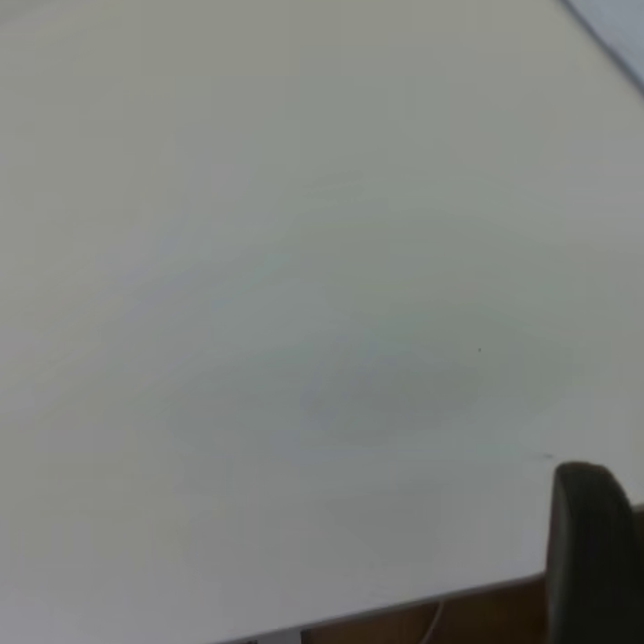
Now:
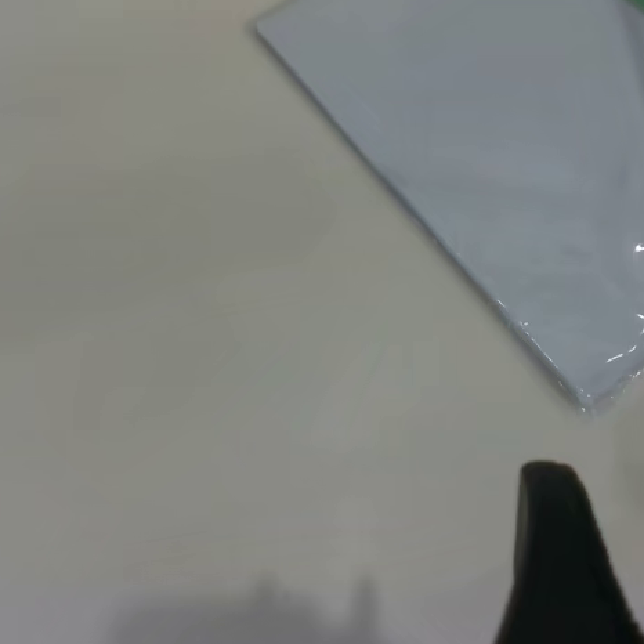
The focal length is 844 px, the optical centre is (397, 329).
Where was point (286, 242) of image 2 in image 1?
[517, 93]
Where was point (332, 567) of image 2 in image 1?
[522, 336]
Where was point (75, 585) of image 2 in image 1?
[315, 316]
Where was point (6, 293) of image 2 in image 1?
[296, 113]
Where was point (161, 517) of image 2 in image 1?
[386, 279]
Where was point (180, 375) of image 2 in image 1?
[416, 181]
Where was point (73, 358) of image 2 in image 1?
[338, 161]
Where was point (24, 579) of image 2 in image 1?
[278, 306]
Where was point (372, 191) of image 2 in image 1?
[597, 59]
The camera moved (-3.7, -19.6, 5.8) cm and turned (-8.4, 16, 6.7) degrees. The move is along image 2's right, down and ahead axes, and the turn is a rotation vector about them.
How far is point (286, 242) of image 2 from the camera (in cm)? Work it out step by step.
In image 1: (517, 93)
Lens distortion: small
Corrected for the turn = (517, 93) rotated by (8.4, -16, -6.7) degrees = (242, -48)
Shift in y = -48 - 242 = -290 px
Pixels from centre = -48 - 329 = -377 px
Depth = (focal length × move down - pixels from centre × move ahead) / shift = (844 × (-19.6) - (-377) × 5.8) / (-290) = (-16542.4 - (-2186.6)) / (-290) = -14355.8 / (-290) = 49.5 cm
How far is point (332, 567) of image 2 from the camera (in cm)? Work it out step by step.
In image 1: (522, 336)
Lens distortion: small
Corrected for the turn = (522, 336) rotated by (8.4, -16, -6.7) degrees = (278, 210)
Shift in y = 210 - 567 = -357 px
Pixels from centre = 210 - 329 = -119 px
Depth = (focal length × move down - pixels from centre × move ahead) / shift = (844 × (-19.6) - (-119) × 5.8) / (-357) = (-16542.4 - (-690.2)) / (-357) = -15852.2 / (-357) = 44.4 cm
